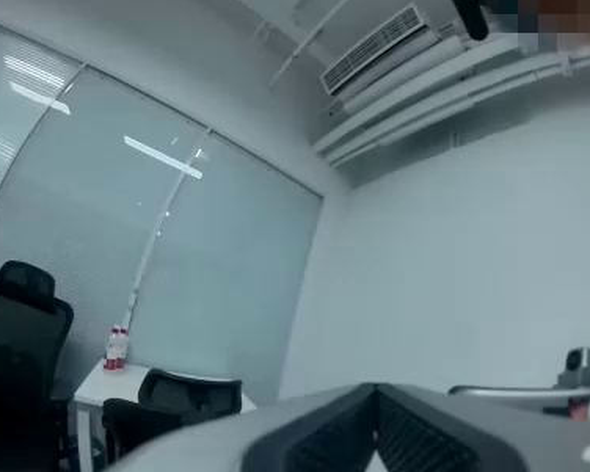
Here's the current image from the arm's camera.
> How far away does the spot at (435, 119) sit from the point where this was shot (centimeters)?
146.0
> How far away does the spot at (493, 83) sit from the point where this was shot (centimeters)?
104.2
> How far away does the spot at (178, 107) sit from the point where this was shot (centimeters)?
166.7
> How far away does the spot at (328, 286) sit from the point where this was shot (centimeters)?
201.8
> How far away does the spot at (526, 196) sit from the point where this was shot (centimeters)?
91.5
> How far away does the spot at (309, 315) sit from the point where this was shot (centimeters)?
190.3
